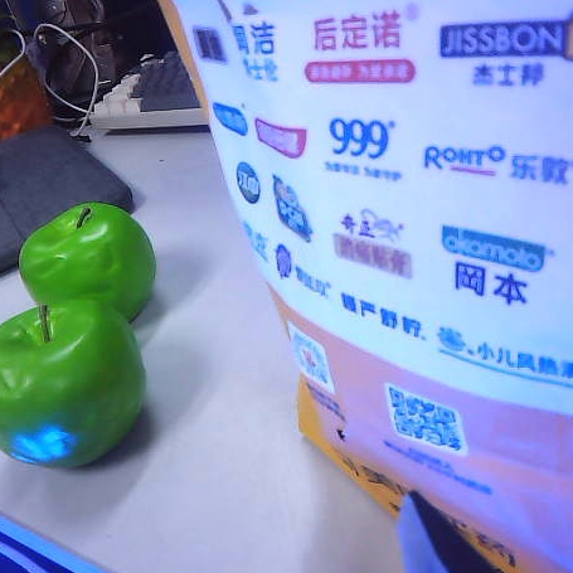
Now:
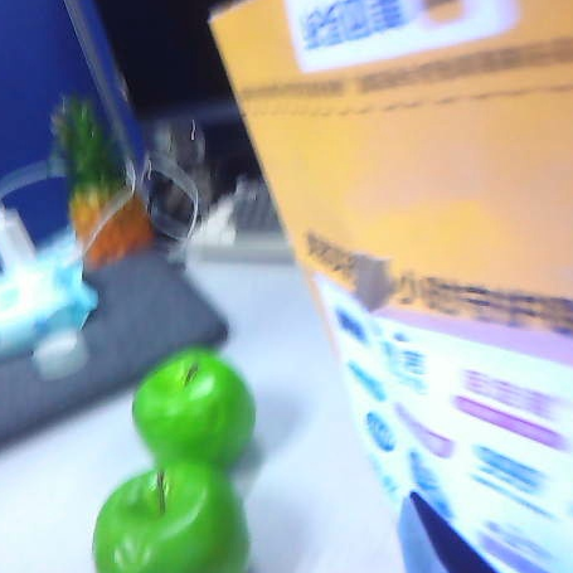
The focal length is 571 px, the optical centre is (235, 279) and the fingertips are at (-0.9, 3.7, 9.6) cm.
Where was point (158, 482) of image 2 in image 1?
[41, 314]
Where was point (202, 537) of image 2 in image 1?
[87, 360]
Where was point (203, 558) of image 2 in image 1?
[89, 381]
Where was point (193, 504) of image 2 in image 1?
[79, 332]
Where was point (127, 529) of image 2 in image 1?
[7, 358]
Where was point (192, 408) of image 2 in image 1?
[82, 251]
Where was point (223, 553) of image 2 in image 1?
[112, 379]
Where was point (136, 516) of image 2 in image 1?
[17, 347]
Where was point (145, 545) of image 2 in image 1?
[25, 370]
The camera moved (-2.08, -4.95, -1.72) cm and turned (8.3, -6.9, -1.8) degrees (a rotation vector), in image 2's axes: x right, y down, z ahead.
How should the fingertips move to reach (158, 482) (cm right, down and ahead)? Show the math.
Match in image 1: (41, 314)
Lens distortion: small
Without the rotation = (41, 314) rotated by (-8.3, 6.9, 1.8) degrees = (110, 391)
Shift in y = 391 − 482 = -91 px
Pixels from centre = 391 − 279 = 112 px
Depth = (focal length × move down − pixels from centre × move ahead) ÷ shift = (571 × (-4.95) − 112 × (-1.72)) ÷ (-91) = (-2826.45 − (-192.64)) ÷ (-91) = -2633.81 ÷ (-91) = 28.9 cm
Right of the camera = (x − centre x) × depth ÷ focal length = (158 − 235) × 28.9 ÷ 571 = -3.9 cm
Down from the camera = (y − centre y) × depth ÷ focal length = (482 − 279) × 28.9 ÷ 571 = 10.3 cm
From the fingertips = (right, down, depth) − fingertips = (-3.9, 10.3, 28.9) − (-0.9, 3.7, 9.6) = (-3.0, 6.6, 19.3) cm
Would the fingertips close on that exact spot? no
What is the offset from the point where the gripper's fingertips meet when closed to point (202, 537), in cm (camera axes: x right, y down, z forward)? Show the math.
Match in image 1: (87, 360)
Lens distortion: small
Without the rotation = (87, 360) rotated by (-8.3, 6.9, 1.8) degrees = (151, 440)
Shift in y = 440 − 537 = -97 px
Pixels from centre = 440 − 279 = 161 px
Depth = (focal length × move down − pixels from centre × move ahead) ÷ shift = (571 × (-4.95) − 161 × (-1.72)) ÷ (-97) = (-2826.45 − (-276.92)) ÷ (-97) = -2549.53 ÷ (-97) = 26.3 cm
Right of the camera = (x − centre x) × depth ÷ focal length = (202 − 235) × 26.3 ÷ 571 = -1.5 cm
Down from the camera = (y − centre y) × depth ÷ focal length = (537 − 279) × 26.3 ÷ 571 = 11.9 cm
From the fingertips = (right, down, depth) − fingertips = (-1.5, 11.9, 26.3) − (-0.9, 3.7, 9.6) = (-0.6, 8.2, 16.7) cm
Would the fingertips close on that exact spot? no
